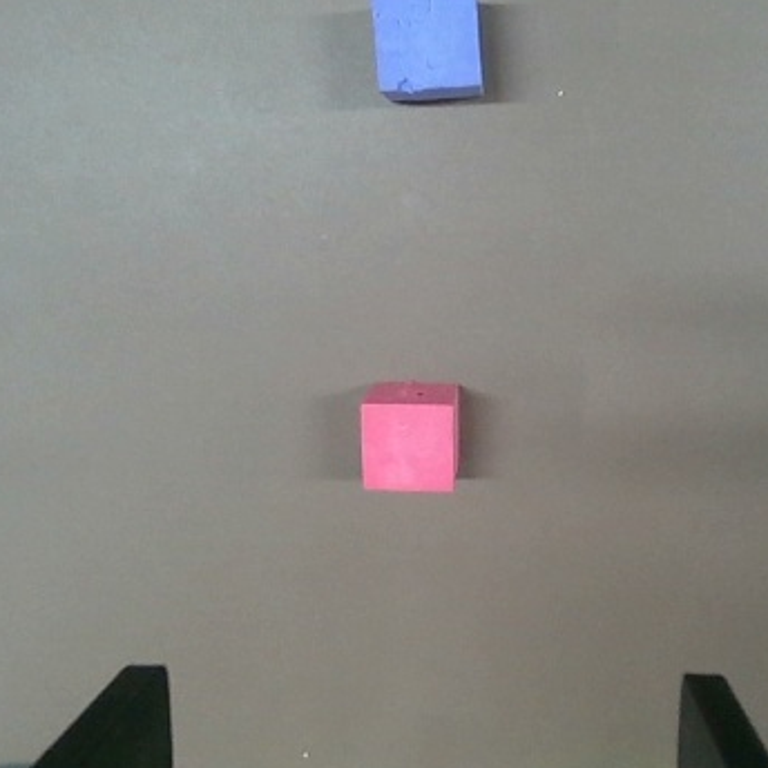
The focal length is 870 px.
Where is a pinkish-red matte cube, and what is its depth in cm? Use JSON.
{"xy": [407, 418], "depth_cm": 55.6}
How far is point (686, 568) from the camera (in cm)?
63.6
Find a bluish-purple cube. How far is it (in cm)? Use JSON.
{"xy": [425, 23], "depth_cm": 50.2}
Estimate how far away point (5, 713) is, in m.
0.681
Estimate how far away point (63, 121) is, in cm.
57.6
